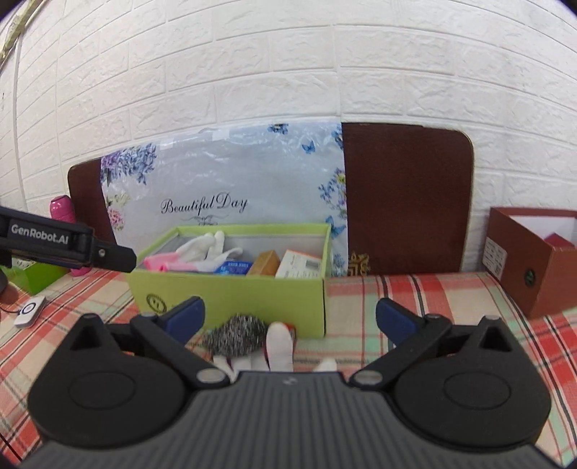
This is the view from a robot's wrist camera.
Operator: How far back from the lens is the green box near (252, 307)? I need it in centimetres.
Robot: About 29.3 cm.
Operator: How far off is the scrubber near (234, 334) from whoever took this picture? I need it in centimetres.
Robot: About 25.9 cm from the camera.
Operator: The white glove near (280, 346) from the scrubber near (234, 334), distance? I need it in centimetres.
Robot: Somewhere around 4.9 cm.
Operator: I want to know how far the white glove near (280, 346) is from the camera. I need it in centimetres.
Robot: Roughly 24.6 cm from the viewpoint.
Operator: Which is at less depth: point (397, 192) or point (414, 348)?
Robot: Point (414, 348), I think.
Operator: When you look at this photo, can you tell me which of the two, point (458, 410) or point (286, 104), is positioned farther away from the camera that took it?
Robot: Point (286, 104), by depth.
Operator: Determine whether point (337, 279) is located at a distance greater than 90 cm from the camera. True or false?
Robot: false
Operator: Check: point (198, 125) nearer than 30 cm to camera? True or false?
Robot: false
